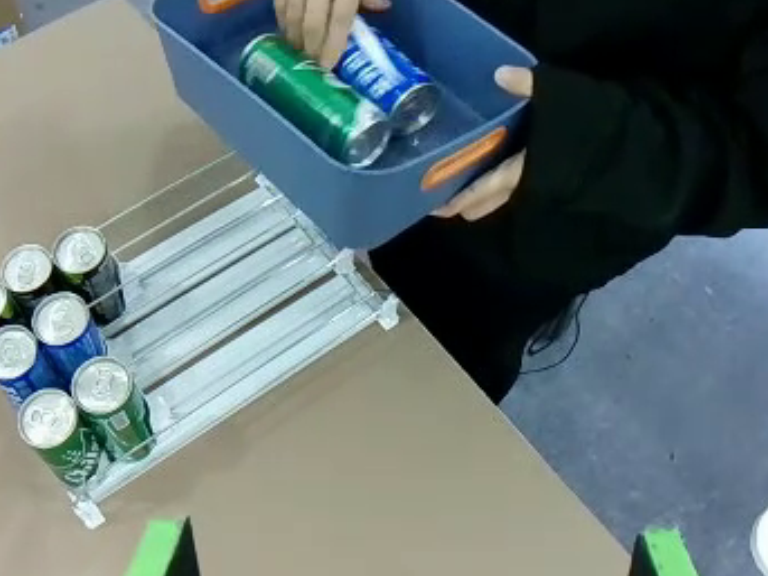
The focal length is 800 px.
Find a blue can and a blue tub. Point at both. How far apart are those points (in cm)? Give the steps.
Blue can: at (372, 63), depth ≈ 61.2 cm
Blue tub: at (209, 14), depth ≈ 65.2 cm
Offset across the image ≈ 15.8 cm
Depth offset = 65.2 − 61.2 = 4.0 cm
Distance = √(offset across the image² + depth offset²) = √(15.8² + 4.0²) = 16.3 cm
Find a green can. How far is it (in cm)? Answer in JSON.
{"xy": [348, 126], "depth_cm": 59.2}
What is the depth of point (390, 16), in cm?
67.7
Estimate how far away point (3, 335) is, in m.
0.646
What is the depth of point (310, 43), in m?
0.619
